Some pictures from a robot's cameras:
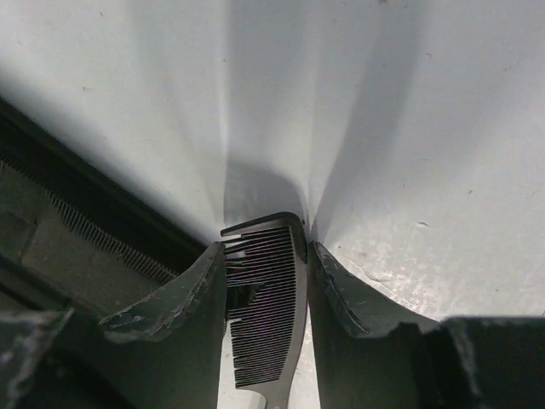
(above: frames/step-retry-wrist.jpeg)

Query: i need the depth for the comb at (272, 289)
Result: 6.3 inches
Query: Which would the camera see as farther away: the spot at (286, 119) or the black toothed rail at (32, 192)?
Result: The black toothed rail at (32, 192)
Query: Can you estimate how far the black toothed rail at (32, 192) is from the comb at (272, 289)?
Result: 4.3 inches
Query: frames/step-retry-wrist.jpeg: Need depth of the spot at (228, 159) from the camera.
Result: 5.3 inches
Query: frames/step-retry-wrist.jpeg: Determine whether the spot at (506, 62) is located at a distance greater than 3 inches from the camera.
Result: Yes
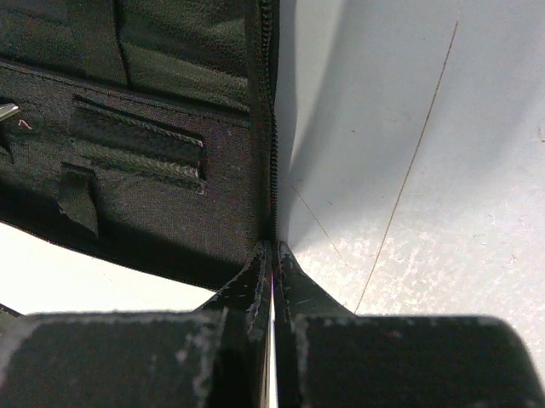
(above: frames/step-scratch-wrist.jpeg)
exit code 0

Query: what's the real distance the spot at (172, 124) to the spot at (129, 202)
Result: 1.9 inches
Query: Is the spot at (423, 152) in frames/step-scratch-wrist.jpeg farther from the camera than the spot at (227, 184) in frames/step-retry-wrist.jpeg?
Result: No
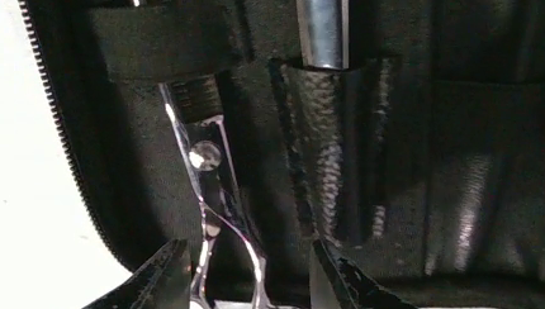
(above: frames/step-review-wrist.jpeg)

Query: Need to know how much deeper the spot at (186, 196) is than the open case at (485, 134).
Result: 0.8 inches
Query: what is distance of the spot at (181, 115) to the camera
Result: 5.4 inches
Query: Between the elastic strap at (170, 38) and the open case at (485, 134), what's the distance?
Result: 3.1 inches
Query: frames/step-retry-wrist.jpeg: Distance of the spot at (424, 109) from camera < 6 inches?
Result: Yes
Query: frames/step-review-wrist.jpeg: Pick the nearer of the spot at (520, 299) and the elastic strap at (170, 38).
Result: The elastic strap at (170, 38)
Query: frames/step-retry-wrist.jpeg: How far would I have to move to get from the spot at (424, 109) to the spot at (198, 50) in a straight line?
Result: 2.8 inches
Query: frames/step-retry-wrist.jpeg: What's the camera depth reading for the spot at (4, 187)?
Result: 6.2 inches
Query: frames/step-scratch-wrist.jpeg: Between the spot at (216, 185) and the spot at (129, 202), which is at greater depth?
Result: The spot at (129, 202)
